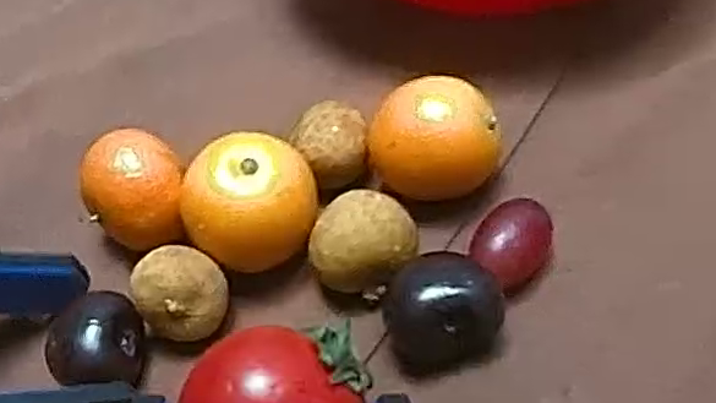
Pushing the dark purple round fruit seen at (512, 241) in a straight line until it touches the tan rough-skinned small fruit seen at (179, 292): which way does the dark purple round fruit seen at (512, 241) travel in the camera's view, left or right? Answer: left
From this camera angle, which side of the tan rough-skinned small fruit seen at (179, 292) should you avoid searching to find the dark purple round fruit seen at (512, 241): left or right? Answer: left
